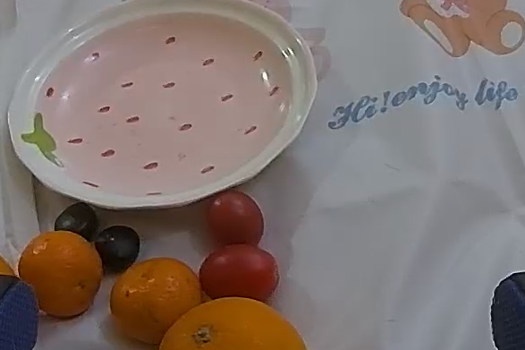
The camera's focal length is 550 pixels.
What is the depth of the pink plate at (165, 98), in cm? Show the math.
Physical span: about 19.8 cm
Opposite edges: (12, 141), (311, 60)
Span in the image = sqrt((311 - 12)^2 + (141 - 60)^2) = 310 px
Distance = focal length * physical span / span in the image = 550 * 19.8 / 310 = 35.1 cm
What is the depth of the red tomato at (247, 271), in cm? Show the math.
Physical span: about 3.7 cm
Opposite edges: (200, 269), (277, 273)
Span in the image = sqrt((277 - 200)^2 + (273 - 269)^2) = 77 px
Distance = focal length * physical span / span in the image = 550 * 3.7 / 77 = 26.4 cm
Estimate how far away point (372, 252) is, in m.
0.262
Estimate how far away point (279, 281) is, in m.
0.265
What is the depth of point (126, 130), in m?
0.353
